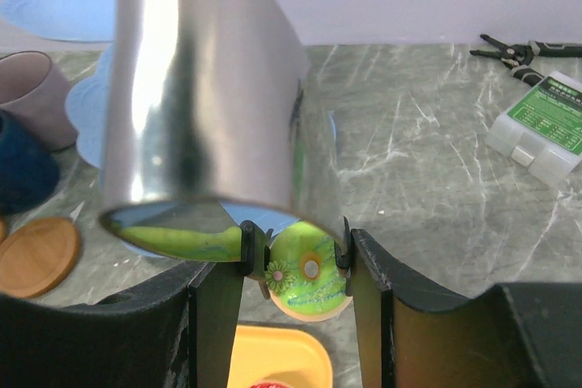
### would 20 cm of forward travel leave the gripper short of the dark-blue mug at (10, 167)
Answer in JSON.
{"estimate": false}

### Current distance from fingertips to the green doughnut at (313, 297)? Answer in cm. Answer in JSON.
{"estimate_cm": 2.6}

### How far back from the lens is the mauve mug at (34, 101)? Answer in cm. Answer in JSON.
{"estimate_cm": 37.8}

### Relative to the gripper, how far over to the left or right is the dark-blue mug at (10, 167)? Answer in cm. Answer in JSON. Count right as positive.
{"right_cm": -30.5}

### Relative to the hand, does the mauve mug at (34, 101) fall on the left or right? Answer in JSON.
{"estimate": "left"}

